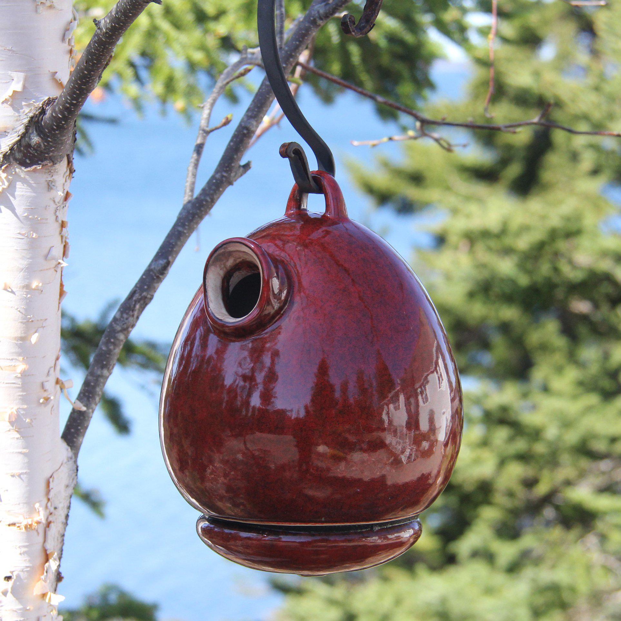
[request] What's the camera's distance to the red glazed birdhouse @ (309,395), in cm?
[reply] 60.4 cm
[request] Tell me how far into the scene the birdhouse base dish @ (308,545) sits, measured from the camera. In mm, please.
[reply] 616 mm
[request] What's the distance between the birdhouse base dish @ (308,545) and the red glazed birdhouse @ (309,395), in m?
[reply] 0.085 m
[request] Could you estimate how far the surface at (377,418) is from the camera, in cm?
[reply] 61.1 cm
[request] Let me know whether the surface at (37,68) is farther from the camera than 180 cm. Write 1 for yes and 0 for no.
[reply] 0
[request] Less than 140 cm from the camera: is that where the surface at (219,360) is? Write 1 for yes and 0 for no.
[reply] 1
